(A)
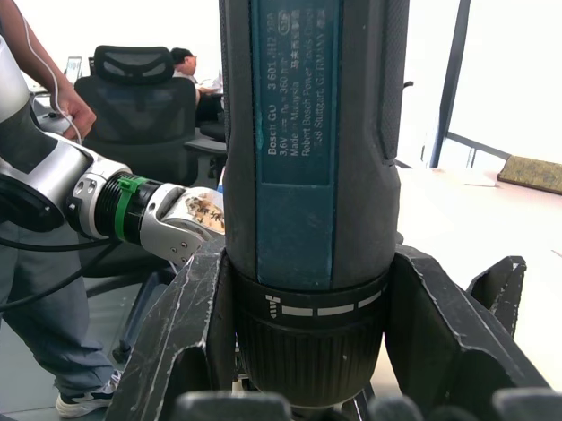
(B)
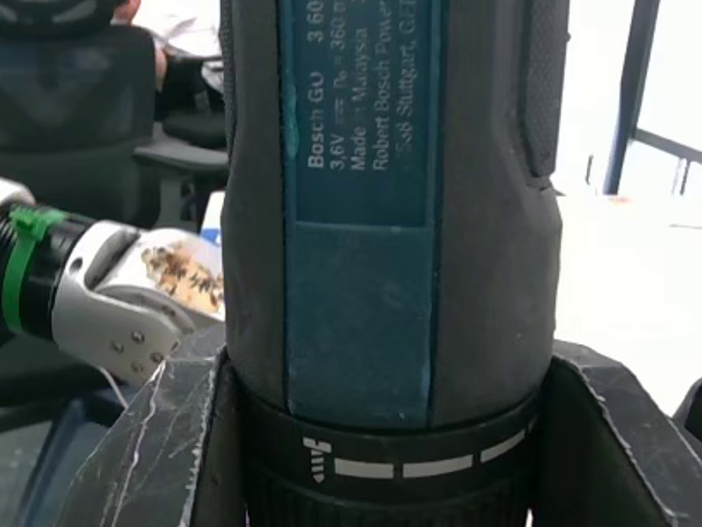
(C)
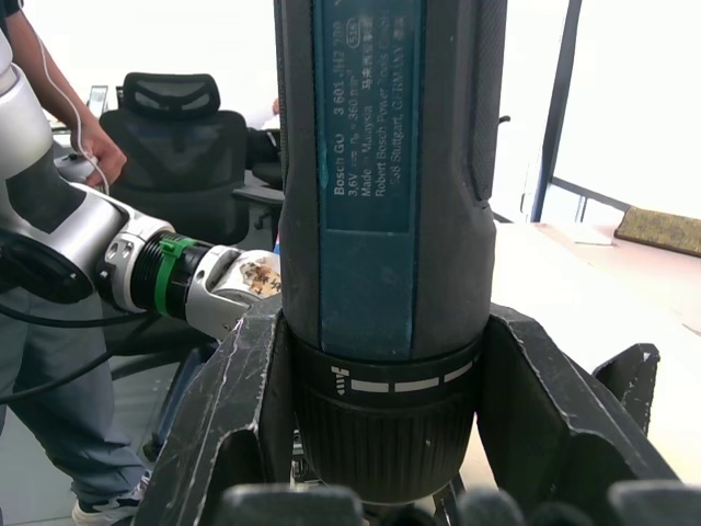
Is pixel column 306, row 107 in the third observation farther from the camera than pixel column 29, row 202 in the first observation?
no
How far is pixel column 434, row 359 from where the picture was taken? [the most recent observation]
roughly 7.1 centimeters
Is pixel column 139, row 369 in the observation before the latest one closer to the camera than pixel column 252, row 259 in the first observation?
no
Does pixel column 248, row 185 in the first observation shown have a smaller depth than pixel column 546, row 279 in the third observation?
yes
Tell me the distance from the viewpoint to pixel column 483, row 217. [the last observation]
roughly 6.7 centimeters
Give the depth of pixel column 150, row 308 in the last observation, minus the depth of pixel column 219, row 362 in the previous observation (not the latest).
20.8 centimeters
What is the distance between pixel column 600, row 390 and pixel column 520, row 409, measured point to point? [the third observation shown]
roughly 1.2 centimeters
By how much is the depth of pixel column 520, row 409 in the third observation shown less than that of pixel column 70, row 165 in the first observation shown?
21.8 centimeters
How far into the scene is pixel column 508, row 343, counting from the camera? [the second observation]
roughly 7.0 centimeters
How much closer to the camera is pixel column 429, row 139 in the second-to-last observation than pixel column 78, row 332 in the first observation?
78.6 centimeters
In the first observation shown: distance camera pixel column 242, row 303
roughly 7.6 centimeters
